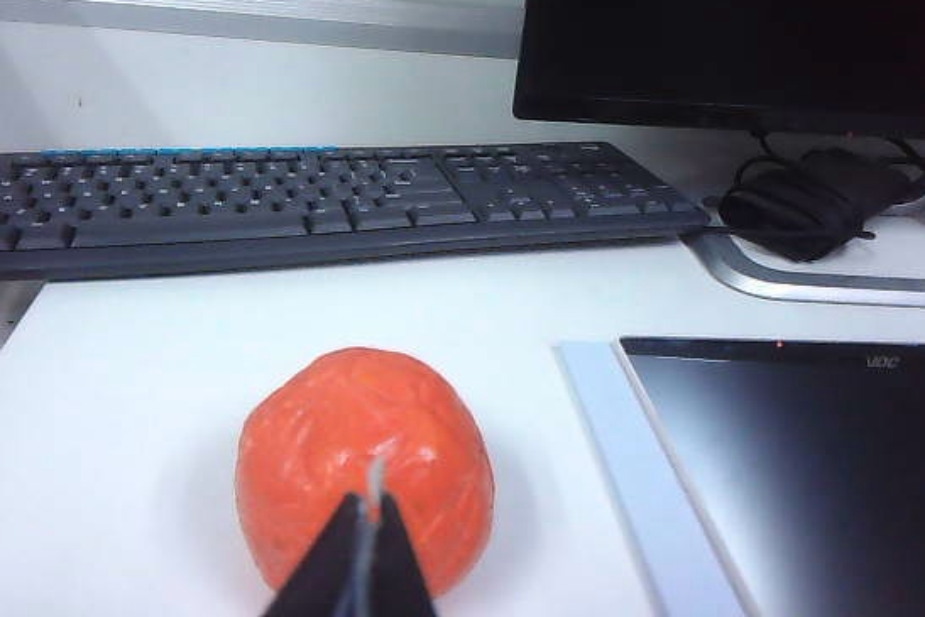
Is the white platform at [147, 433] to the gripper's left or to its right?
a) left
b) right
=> a
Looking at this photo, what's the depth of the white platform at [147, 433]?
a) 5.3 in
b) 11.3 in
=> b
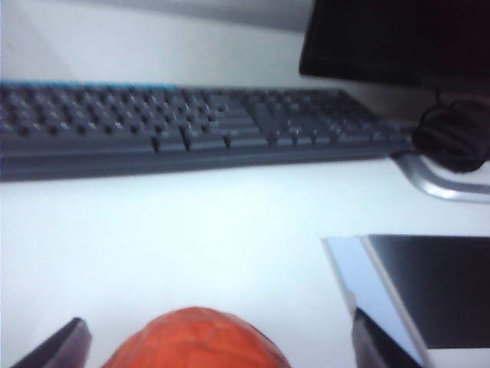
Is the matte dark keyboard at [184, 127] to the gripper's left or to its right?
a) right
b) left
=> b
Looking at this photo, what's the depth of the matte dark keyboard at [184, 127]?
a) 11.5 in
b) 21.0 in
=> a
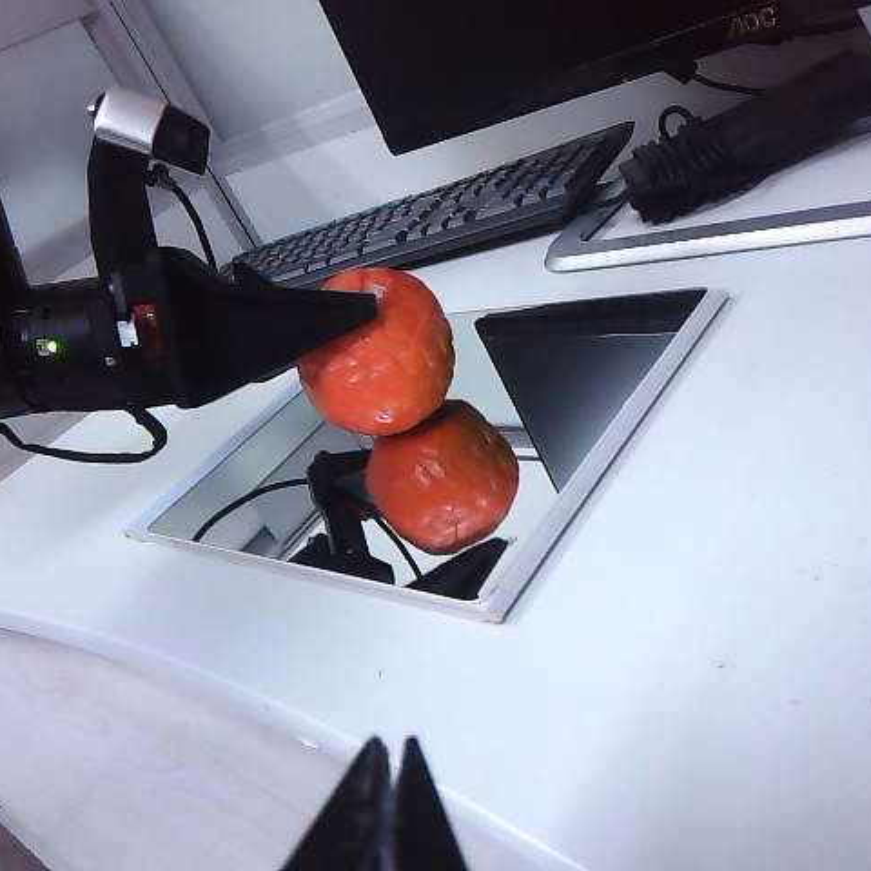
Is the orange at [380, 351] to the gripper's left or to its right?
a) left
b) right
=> a
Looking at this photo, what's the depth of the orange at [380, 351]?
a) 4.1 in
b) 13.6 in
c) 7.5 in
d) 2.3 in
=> b
